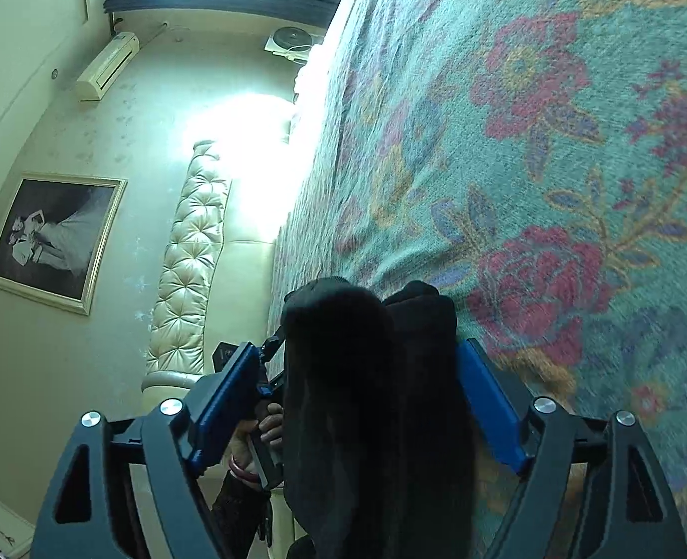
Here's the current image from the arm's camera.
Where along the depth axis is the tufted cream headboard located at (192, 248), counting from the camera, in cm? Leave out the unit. 131.5
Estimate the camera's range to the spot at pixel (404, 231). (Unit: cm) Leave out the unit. 20.7
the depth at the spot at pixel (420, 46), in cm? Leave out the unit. 20.1
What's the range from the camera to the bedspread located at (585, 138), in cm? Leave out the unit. 7.3
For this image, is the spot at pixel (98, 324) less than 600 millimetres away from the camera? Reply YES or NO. NO.
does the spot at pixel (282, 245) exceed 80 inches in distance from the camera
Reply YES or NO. NO.
